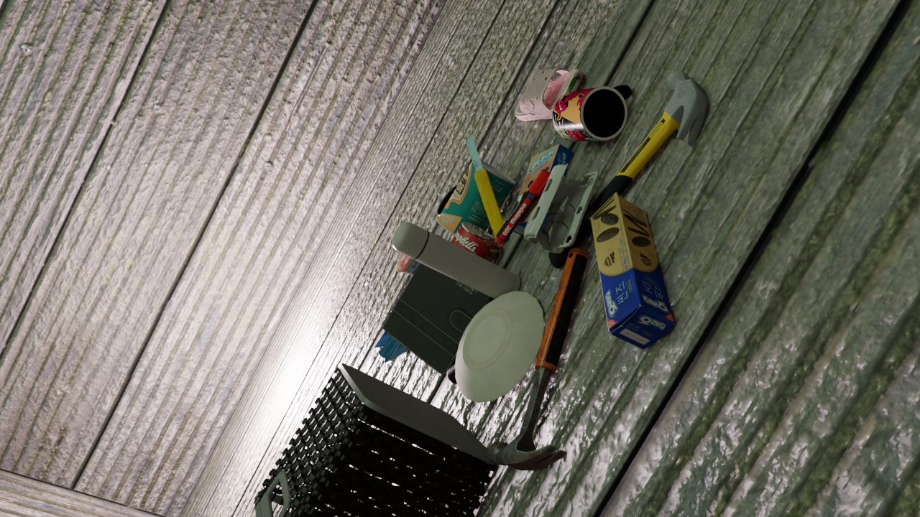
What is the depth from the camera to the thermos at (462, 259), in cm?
107.8
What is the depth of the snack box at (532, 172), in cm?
115.2
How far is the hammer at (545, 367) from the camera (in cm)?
88.5
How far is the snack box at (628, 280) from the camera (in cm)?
80.2
